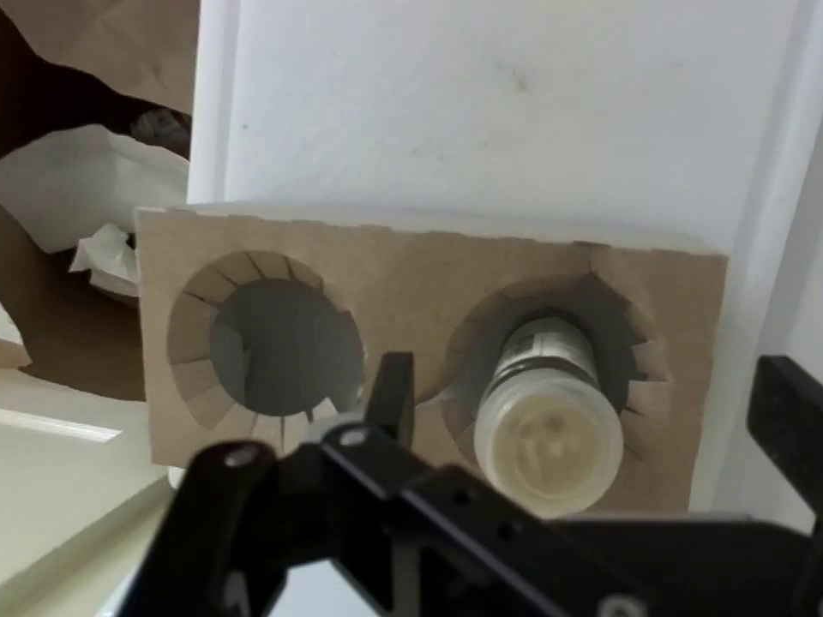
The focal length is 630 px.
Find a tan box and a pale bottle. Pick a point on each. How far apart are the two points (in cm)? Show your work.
Tan box: at (401, 300), depth ≈ 22.9 cm
Pale bottle: at (548, 419), depth ≈ 19.2 cm
Gap across the image ≈ 6.1 cm
Depth gap = 22.9 - 19.2 = 3.7 cm
Total distance = sqrt(gap across the image^2 + depth gap^2) = sqrt(6.1^2 + 3.7^2) = 7.1 cm
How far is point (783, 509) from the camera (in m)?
0.344
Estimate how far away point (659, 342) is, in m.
0.218
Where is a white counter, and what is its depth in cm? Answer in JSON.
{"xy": [492, 110], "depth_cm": 28.5}
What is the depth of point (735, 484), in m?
0.345
